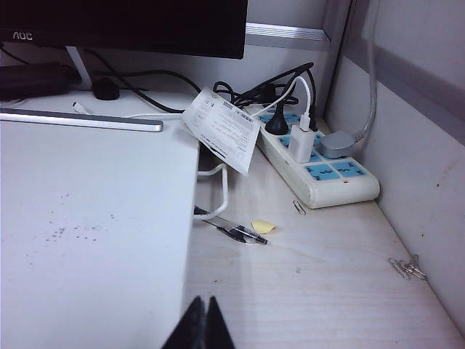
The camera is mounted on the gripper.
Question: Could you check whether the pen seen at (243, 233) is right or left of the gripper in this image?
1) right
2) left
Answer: 1) right

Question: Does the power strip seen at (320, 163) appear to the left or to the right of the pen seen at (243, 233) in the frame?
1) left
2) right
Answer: 2) right

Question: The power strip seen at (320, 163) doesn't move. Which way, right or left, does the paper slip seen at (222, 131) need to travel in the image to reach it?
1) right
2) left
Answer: 1) right

